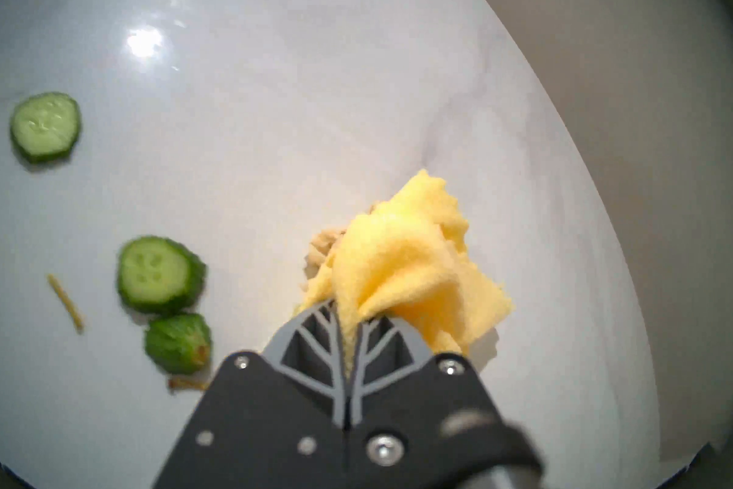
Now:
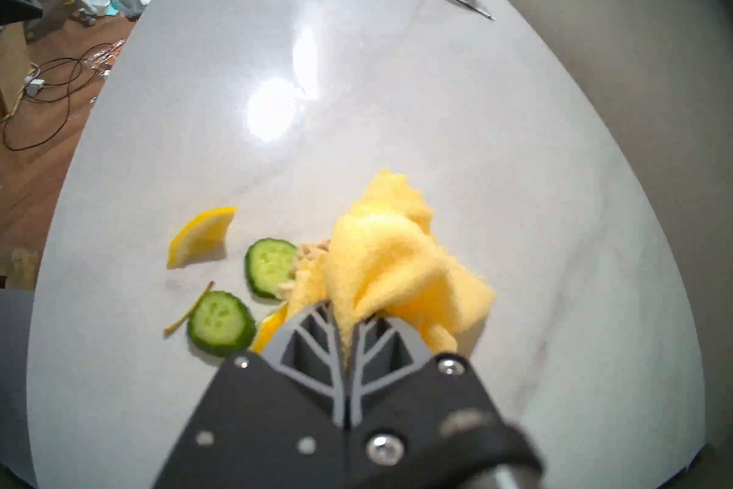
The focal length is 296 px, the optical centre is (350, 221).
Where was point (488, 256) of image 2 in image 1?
[327, 92]
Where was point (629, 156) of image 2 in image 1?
[512, 33]
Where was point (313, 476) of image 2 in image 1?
on the gripper
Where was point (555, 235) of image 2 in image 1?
[418, 80]
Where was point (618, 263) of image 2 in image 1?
[497, 116]
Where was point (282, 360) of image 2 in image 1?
on the gripper
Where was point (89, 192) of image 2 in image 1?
out of view
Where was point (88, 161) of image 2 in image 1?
out of view
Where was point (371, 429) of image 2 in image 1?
on the gripper
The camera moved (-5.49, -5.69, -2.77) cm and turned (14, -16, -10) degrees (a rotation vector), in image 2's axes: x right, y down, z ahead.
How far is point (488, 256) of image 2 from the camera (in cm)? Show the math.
Same point in image 1: (327, 92)
Lens distortion: small
Corrected for the turn = (327, 92) rotated by (-14, 16, 10) degrees = (425, 174)
Shift in y = 174 - 256 = -82 px
Pixels from centre = 174 - 221 = -47 px
Depth = (focal length · move down - pixels from centre · move ahead) / shift = (296 · (-5.69) - (-47) · (-2.77)) / (-82) = (-1684.24 - 130.19) / (-82) = -1814.43 / (-82) = 22.1 cm
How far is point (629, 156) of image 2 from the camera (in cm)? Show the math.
Same point in image 1: (512, 33)
Lens distortion: too large to triangulate
Depth by eye ≈ 62.9 cm
